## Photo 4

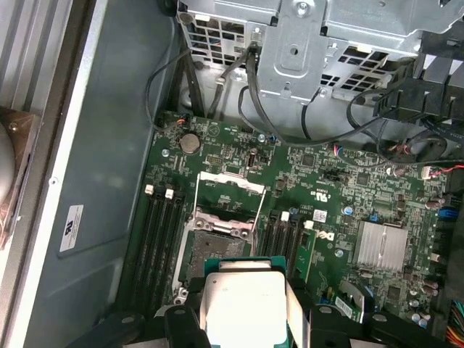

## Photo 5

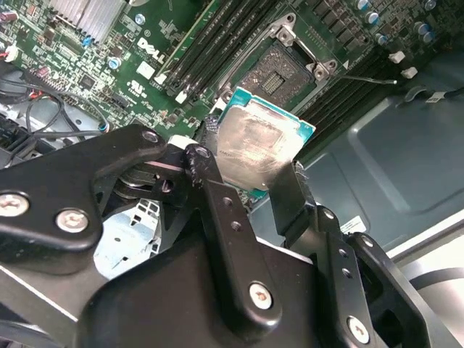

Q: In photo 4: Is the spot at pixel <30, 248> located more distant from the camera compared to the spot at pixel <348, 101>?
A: nope
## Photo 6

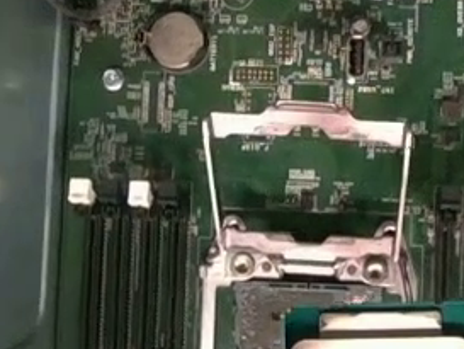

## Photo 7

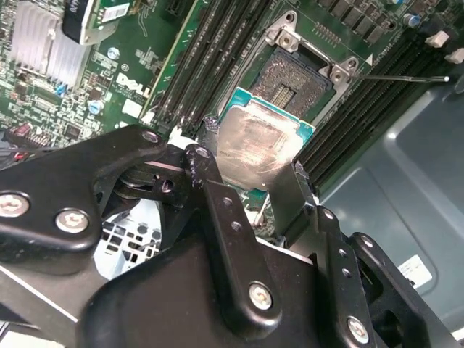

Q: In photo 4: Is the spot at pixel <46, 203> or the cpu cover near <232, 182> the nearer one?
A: the spot at pixel <46, 203>
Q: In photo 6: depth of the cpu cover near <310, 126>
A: 23.8 cm
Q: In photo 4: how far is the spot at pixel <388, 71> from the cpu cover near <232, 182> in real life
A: 17.5 cm
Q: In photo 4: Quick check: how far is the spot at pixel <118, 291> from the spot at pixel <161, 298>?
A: 4.7 cm
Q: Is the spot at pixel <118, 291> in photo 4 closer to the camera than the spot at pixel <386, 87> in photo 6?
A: nope
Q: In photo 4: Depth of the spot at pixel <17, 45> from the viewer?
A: 33.9 cm
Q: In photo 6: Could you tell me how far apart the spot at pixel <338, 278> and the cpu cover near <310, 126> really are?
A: 5.4 cm
